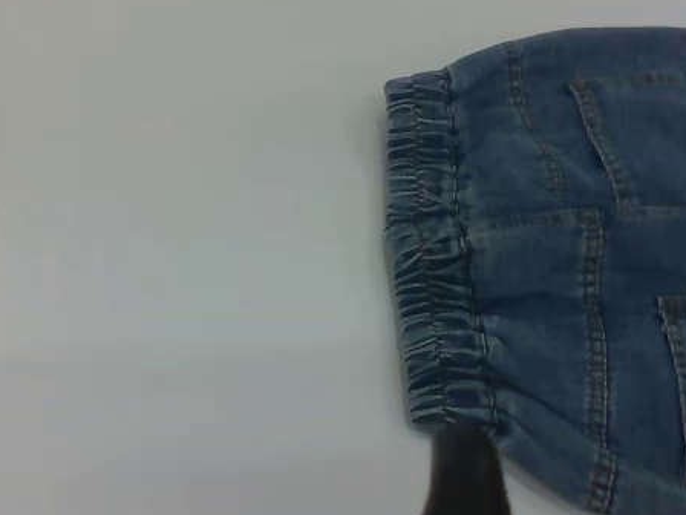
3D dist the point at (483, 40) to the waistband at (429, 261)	22.4 centimeters
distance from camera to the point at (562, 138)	58.5 centimeters
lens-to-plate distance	Not in this picture
